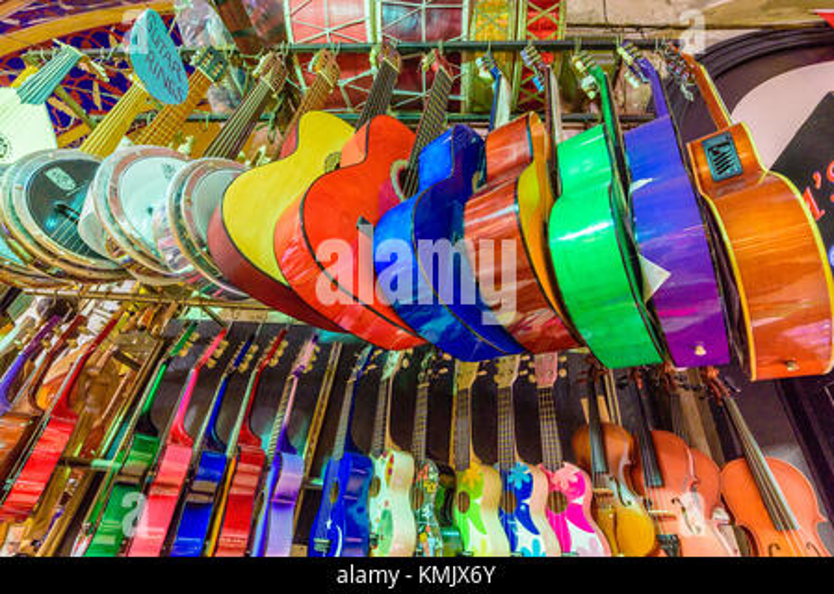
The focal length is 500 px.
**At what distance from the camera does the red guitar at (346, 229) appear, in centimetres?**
119.2 cm.

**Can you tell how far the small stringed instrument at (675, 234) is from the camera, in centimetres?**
103.3 cm.

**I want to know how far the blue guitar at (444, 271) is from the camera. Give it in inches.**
43.8 in.

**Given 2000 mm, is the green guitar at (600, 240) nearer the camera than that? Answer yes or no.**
Yes.

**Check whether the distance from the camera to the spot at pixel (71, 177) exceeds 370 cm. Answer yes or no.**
No.

